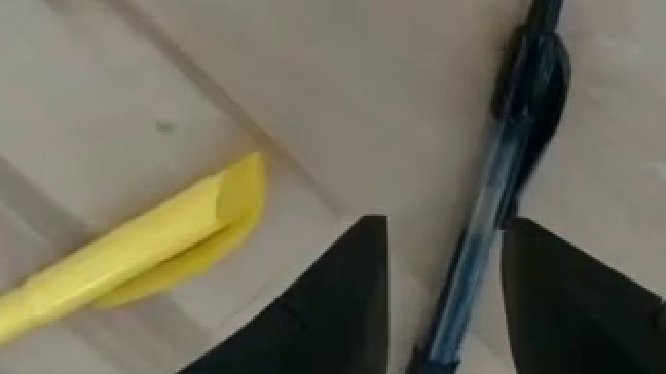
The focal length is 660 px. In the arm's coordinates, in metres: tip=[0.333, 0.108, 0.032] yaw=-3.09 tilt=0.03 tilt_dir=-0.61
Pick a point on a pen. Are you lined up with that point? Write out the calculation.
Pen: at (531, 87)
Where the gripper would land: (429, 152)
Gap right in the image ≈ 0.020 m
Gap up in the image ≈ 0.017 m
Image right, in the arm's axes = (cos(yaw), sin(yaw)) = (cos(-3.09), sin(-3.09)) = (-0.999, -0.052)
Image up, in the arm's axes = (-sin(yaw), cos(yaw)) = (0.052, -0.999)
Move = gap right * image right + gap up * image up = 0.020 * (-0.999, -0.052) + 0.017 * (0.052, -0.999) = (-0.019, -0.018) m
Target = tip + move = (0.333, 0.108) + (-0.019, -0.018) = (0.314, 0.090) m
Length of the move = sqrt((-0.019)^2 + (-0.018)^2) = 0.026 m
Lined up (within 0.02 m)? 0.026 >= 0.02, so no
